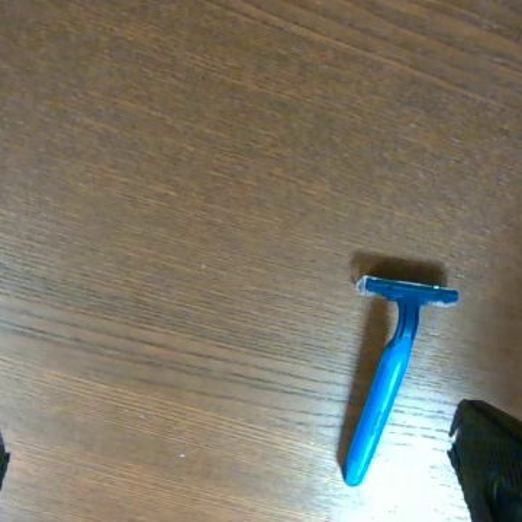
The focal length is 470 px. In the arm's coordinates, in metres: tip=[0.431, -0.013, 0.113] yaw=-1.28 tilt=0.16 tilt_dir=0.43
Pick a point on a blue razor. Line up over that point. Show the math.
Blue razor: at (413, 295)
Spot straight below the gripper: (237, 257)
Gap right in the image ~ 0.076 m
Gap up in the image ~ -0.013 m
Image right, in the arm's axes = (cos(yaw), sin(yaw)) = (cos(-1.28), sin(-1.28)) = (0.287, -0.958)
Image up, in the arm's axes = (-sin(yaw), cos(yaw)) = (0.958, 0.287)
Move = gap right * image right + gap up * image up = 0.076 * (0.287, -0.958) + (-0.013) * (0.958, 0.287) = (0.009, -0.077) m
New position = tip + move = (0.431, -0.013) + (0.009, -0.077) = (0.440, -0.090) m
Distance to move = sqrt(0.009**2 + (-0.077)**2) = 0.078 m
Lined up before moving (within 0.02 m)? 0.078 >= 0.02, so no
